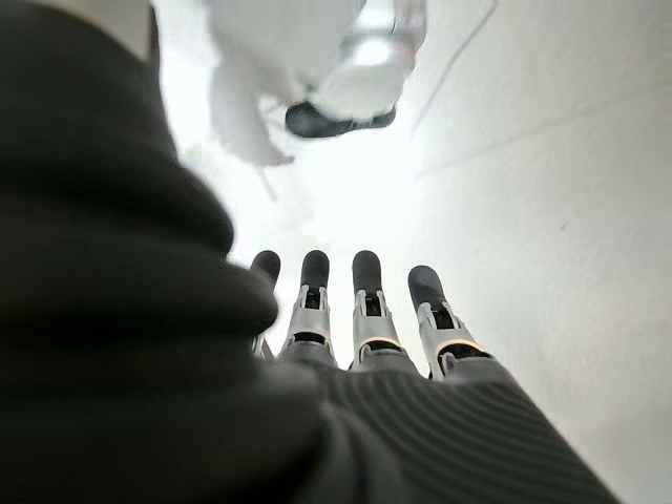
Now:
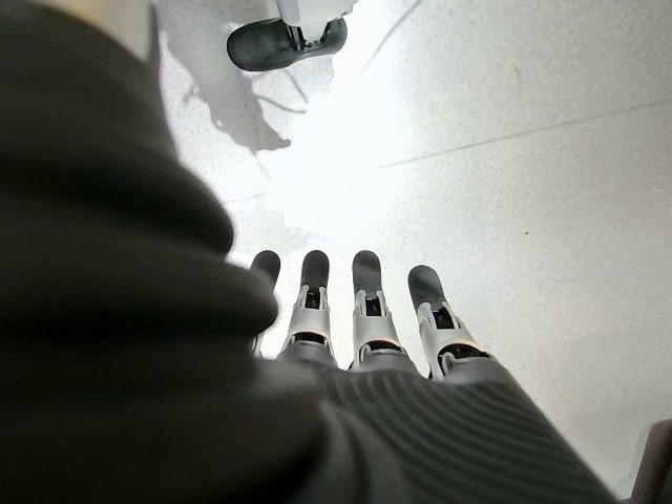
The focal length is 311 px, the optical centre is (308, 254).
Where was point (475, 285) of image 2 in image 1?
[514, 285]
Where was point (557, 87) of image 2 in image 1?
[572, 78]
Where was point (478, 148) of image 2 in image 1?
[498, 148]
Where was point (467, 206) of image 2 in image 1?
[495, 206]
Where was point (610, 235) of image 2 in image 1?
[652, 219]
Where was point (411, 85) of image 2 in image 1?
[422, 98]
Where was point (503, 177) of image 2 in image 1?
[529, 174]
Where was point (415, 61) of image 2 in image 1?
[423, 75]
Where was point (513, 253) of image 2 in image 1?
[551, 248]
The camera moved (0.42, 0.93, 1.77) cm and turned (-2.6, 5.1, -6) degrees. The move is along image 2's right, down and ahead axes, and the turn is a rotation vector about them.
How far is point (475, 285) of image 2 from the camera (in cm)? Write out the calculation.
In image 1: (514, 285)
Lens distortion: small
Corrected for the turn = (514, 285) rotated by (2.6, -5.1, 6) degrees = (472, 288)
Disparity in x = 472 - 475 = -3 px, too small to triangulate
Estimated depth: about 63.5 cm
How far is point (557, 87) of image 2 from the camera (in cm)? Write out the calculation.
In image 1: (572, 78)
Lens distortion: small
Corrected for the turn = (572, 78) rotated by (2.6, -5.1, 6) degrees = (549, 98)
Disparity in y = 98 - 87 = 11 px
Pixels from centre = 98 - 254 = -156 px
Depth = (focal length * move down - pixels from centre * move ahead) / disparity = (311 * 0.93 - (-156) * 1.77) / 11 = (289.23 - (-276.12)) / 11 = 565.35 / 11 = 51.4 cm
